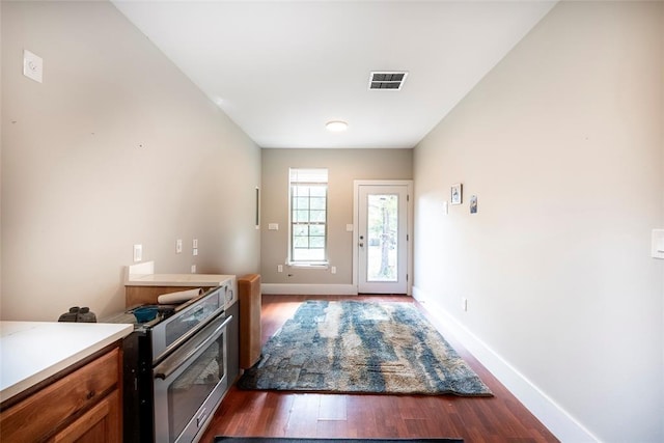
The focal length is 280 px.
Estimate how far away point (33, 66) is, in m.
1.216
